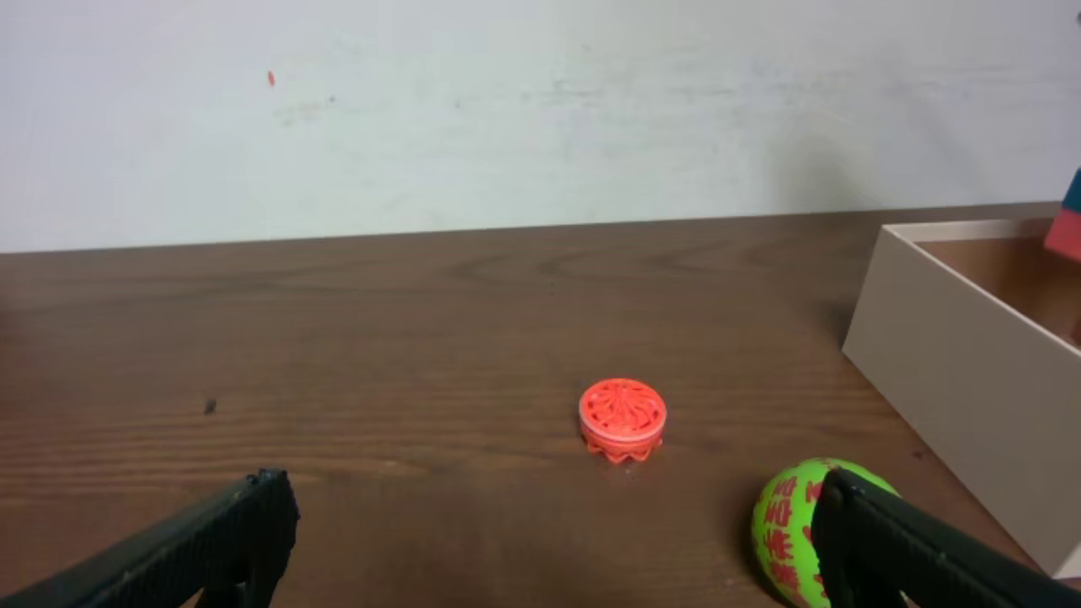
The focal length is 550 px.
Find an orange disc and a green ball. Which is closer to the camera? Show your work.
Orange disc: pixel (620, 406), depth ≈ 33.2 cm
Green ball: pixel (782, 515), depth ≈ 23.1 cm
Comparison: 23.1 < 33.2
Closer to the camera: green ball
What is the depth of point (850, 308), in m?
0.465
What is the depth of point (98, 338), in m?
0.448
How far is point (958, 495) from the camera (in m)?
0.299
